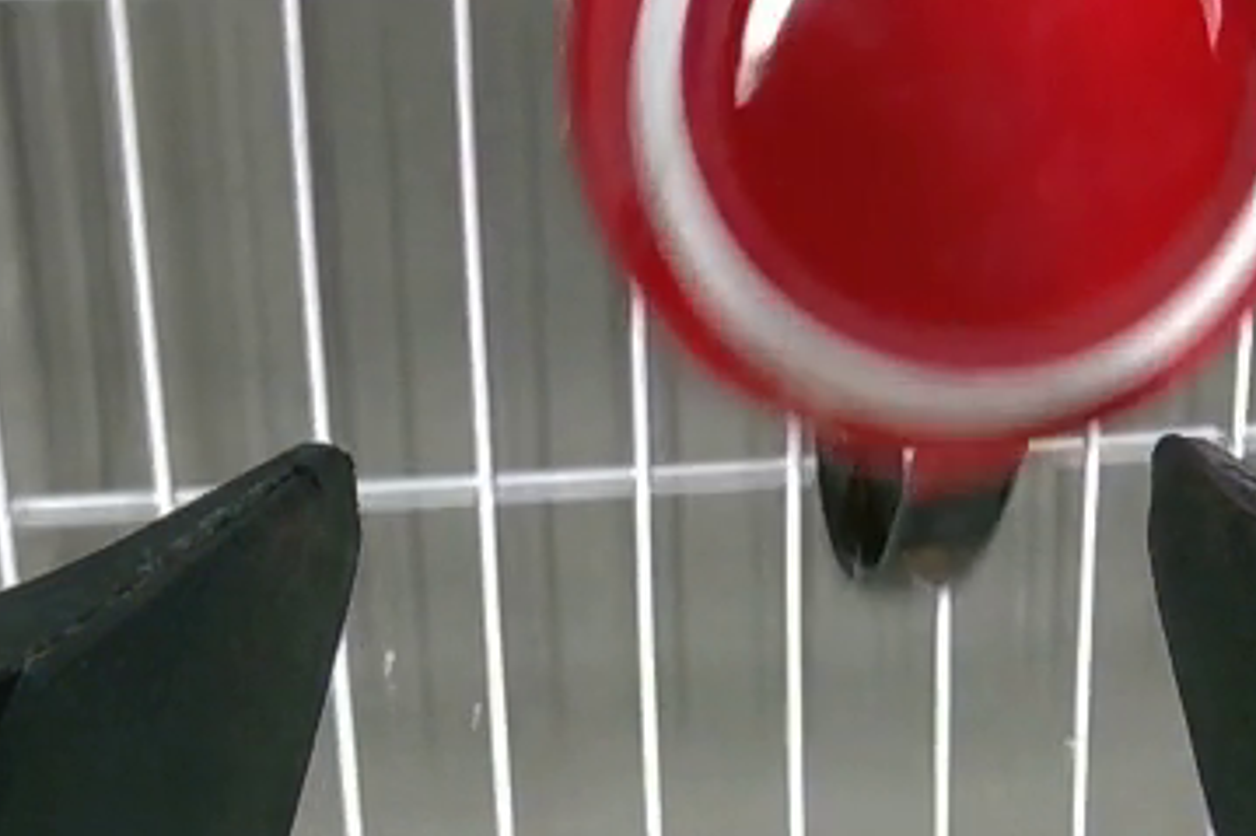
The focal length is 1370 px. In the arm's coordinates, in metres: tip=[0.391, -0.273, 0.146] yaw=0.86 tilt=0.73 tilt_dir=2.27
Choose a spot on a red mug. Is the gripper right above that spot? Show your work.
Red mug: at (956, 8)
Where the gripper would land: (667, 304)
Gap right in the picture ≈ 0.020 m
Gap up in the picture ≈ 0.050 m
Picture right, in the arm's axes = (cos(yaw), sin(yaw)) = (cos(0.86), sin(0.86)) = (0.652, 0.758)
Picture up, in the arm's axes = (-sin(yaw), cos(yaw)) = (-0.758, 0.652)
Move = gap right × picture right + gap up × picture up = 0.020 × (0.652, 0.758) + 0.050 × (-0.758, 0.652) = (-0.025, 0.048) m
Target = tip + move = (0.391, -0.273) + (-0.025, 0.048) = (0.366, -0.225) m
Length of the move = √((-0.025)² + 0.048²) = 0.054 m
Lined up (within 0.02 m)? 0.054 ≥ 0.02, so no
